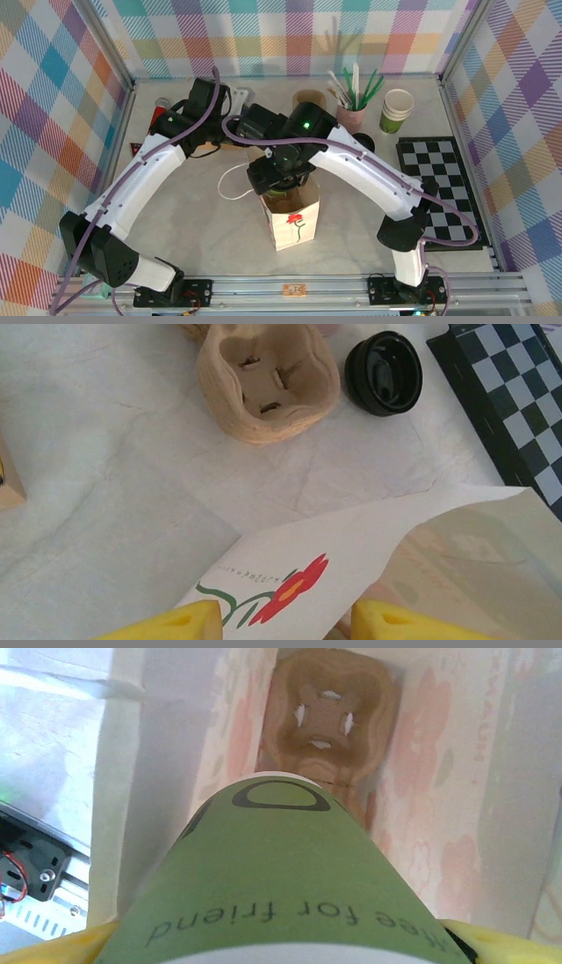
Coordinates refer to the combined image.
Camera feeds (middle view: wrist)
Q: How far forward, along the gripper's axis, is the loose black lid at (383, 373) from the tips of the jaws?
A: The loose black lid at (383, 373) is 37.1 centimeters ahead.
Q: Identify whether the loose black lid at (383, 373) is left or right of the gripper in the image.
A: The loose black lid at (383, 373)? right.
